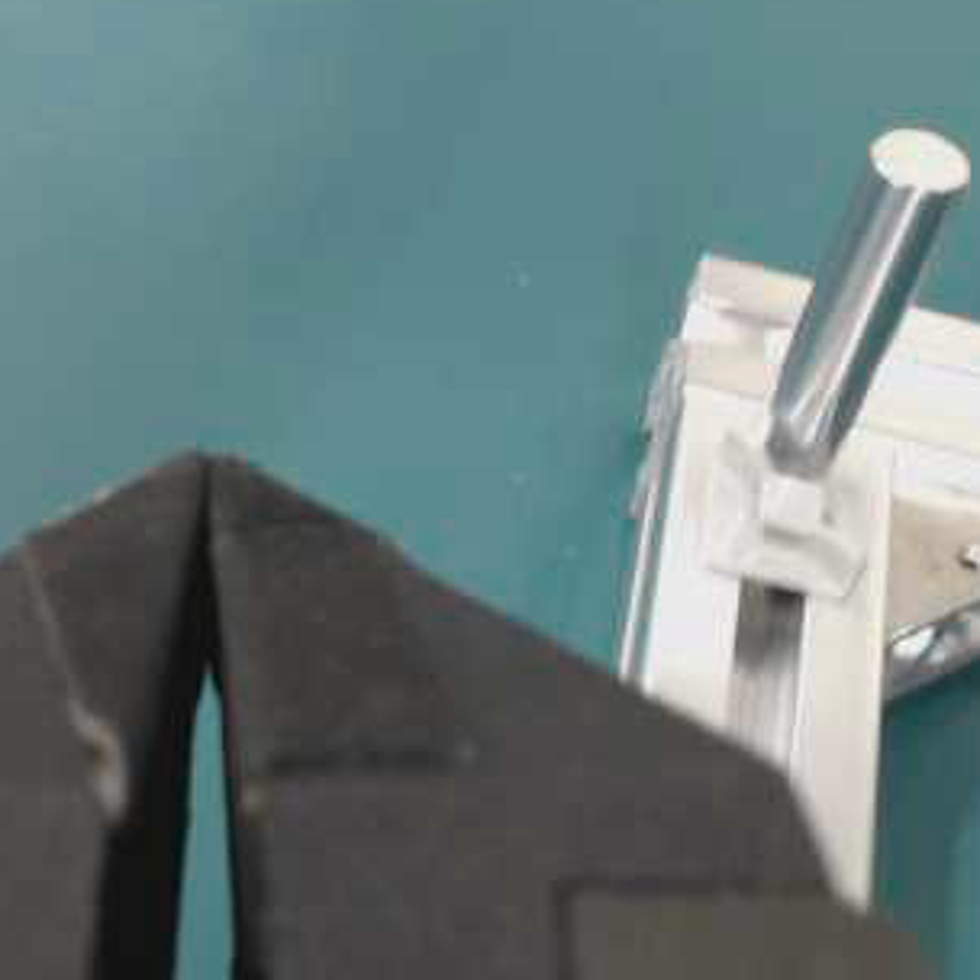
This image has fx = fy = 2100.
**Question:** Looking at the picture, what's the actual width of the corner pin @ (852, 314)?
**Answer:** 0.012 metres

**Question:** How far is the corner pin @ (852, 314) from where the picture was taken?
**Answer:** 0.259 metres

